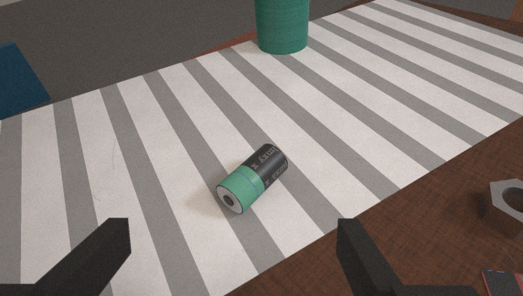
**Identify whether the surface at (447, 198) is left or right of the gripper in the image. Tell me briefly.**
Right, that's it.

**What's the left-right and up-down distance between where the gripper is pointing and the surface at (152, 294) in mm? Roughly is fine. Answer in a sentence.**
It needs 54 millimeters left and 69 millimeters down.

**how far is the battery in front of gripper along the direction its pointing
Use mm. Roughly is fine. Tell me briefly.**
Close to 99 millimeters.

**what's the forward distance to the surface at (440, 174) from the fingertips along the tool axis
Use mm. Roughly is fine. Tell me briefly.**
121 millimeters in the pointing direction.

**Must the jaws be moved left so they line up with the surface at (440, 174)?**
no

**Where is the battery left-right relative to the gripper fingers, and how far in mm? Roughly is fine. Tell me briefly.**
Roughly 3 millimeters right for the battery.

**How far should the end effector advance along its axis to be level with the surface at (447, 198) in mm? Roughly is fine. Tell me briefly.**
Approximately 103 millimeters.

